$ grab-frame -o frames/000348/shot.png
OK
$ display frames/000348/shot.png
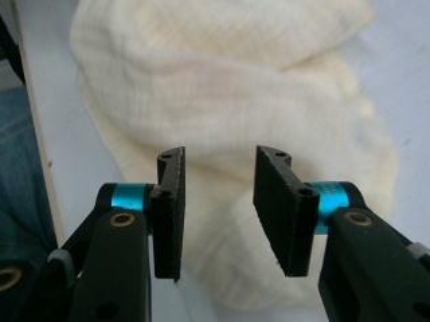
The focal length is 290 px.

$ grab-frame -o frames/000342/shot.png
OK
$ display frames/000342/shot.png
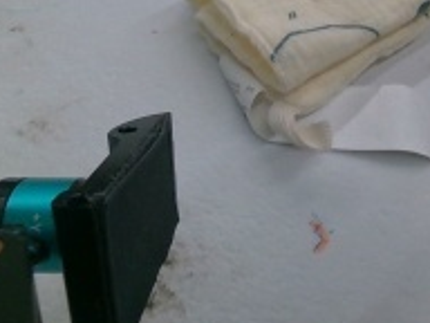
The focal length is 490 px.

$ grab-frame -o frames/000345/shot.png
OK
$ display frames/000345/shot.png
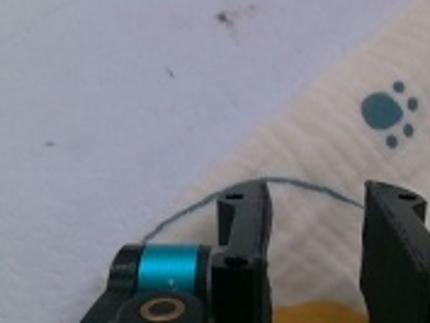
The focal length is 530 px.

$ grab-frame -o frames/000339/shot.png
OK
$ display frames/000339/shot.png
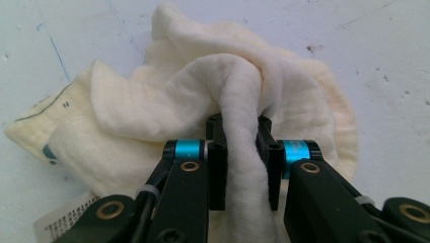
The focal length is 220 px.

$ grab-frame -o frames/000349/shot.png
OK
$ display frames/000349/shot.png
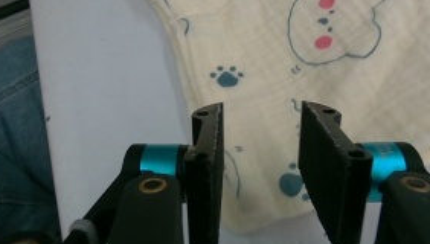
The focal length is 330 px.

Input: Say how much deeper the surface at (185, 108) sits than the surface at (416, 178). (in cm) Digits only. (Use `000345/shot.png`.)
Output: 3.3
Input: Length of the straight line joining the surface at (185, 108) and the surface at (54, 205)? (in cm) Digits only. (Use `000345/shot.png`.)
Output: 4.3
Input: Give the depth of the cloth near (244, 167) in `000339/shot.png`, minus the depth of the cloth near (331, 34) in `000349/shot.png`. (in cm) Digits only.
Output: -9.0
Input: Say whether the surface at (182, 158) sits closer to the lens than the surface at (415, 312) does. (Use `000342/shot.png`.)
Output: Nope
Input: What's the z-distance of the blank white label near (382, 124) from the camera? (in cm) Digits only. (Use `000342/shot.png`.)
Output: 17.6
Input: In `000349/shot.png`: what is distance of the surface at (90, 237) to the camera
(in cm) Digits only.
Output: 6.4
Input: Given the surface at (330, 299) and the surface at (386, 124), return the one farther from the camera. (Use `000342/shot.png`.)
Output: surface at (386, 124)
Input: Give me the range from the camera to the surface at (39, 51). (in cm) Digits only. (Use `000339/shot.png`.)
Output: 16.7
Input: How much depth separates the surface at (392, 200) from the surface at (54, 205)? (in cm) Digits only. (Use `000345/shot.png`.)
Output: 4.4
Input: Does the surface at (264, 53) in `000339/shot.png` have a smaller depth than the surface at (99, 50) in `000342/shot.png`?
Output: Yep
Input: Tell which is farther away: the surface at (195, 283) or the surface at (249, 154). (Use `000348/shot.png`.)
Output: surface at (249, 154)
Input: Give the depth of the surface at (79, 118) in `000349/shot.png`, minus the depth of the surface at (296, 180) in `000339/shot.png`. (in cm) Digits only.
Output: 12.0
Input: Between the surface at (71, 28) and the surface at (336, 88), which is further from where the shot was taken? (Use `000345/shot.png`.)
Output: surface at (71, 28)
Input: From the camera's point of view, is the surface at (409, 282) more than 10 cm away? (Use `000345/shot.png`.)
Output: Nope
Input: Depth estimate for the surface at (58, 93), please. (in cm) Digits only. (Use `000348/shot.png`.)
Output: 21.1
